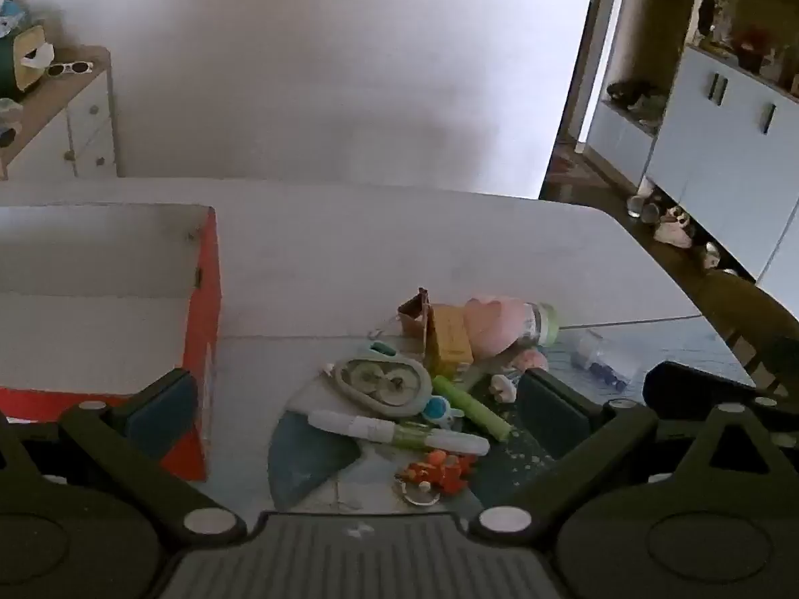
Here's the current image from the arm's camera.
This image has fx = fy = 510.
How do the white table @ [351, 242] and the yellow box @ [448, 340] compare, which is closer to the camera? the yellow box
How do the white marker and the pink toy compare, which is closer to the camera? the white marker
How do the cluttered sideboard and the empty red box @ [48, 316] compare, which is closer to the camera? the empty red box
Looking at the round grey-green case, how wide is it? 2.0in
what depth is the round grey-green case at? 15.7in
